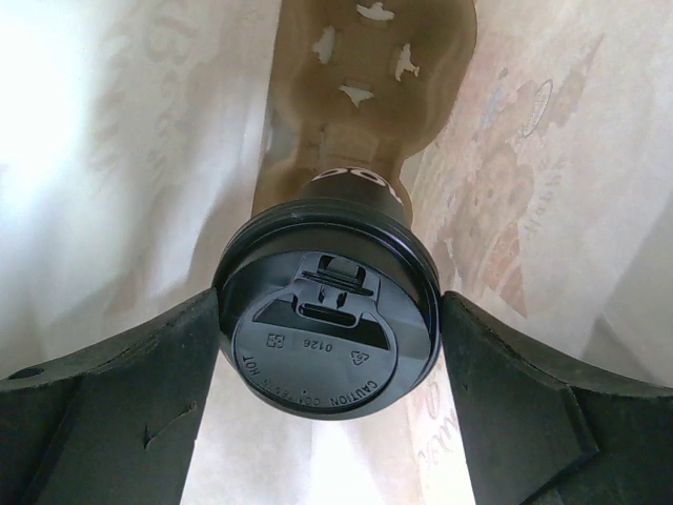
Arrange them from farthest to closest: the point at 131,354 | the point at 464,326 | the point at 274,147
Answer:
the point at 274,147 → the point at 464,326 → the point at 131,354

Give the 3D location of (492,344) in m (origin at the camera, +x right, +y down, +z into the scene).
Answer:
(0.035, 0.022, 0.097)

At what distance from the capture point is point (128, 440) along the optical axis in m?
0.087

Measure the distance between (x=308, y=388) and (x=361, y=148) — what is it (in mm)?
148

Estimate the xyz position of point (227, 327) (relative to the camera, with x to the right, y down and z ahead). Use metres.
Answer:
(-0.038, 0.025, 0.136)

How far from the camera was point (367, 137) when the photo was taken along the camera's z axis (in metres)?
0.240

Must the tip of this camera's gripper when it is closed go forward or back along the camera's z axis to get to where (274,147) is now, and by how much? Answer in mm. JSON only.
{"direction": "forward", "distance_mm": 97}

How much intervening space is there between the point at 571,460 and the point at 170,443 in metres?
0.093

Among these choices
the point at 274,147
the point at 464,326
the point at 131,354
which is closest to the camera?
the point at 131,354

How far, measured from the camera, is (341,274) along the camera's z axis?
0.420ft

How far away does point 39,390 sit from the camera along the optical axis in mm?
62

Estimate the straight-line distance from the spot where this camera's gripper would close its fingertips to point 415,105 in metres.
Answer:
0.138

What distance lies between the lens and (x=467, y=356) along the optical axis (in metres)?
0.117

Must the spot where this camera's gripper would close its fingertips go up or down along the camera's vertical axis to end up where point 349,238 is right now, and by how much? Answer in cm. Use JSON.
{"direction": "up", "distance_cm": 2.2}

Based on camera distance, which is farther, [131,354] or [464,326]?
[464,326]

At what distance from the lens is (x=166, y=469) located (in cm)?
10.4

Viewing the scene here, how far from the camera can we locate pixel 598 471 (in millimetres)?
60

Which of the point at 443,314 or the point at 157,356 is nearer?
the point at 157,356

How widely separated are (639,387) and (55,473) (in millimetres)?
96

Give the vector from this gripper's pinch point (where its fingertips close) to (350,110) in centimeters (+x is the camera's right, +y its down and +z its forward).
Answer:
(0.9, -9.8, 8.7)

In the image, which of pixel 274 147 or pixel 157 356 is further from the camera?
pixel 274 147

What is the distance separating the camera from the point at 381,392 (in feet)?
0.459

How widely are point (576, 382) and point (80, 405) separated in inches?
3.35

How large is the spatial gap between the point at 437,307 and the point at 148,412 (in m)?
0.090

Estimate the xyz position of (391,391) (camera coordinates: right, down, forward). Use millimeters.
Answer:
(16, 48, 139)

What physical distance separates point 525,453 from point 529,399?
11 millimetres

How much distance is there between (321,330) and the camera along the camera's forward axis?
0.438 ft
